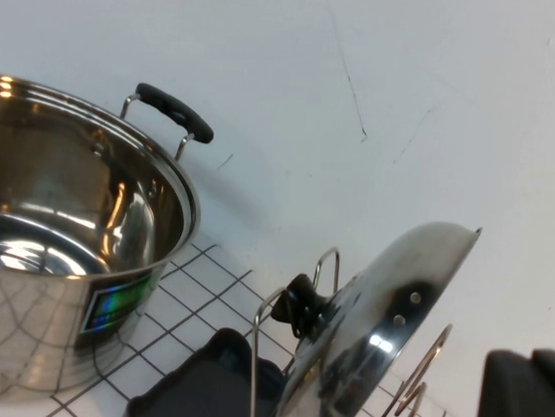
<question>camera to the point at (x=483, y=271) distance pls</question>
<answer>0.568 m</answer>
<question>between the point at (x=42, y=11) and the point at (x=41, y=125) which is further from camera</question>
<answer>The point at (x=42, y=11)</answer>
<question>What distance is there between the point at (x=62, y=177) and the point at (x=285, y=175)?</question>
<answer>0.217 m</answer>
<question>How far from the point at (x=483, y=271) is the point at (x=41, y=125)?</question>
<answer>0.417 m</answer>
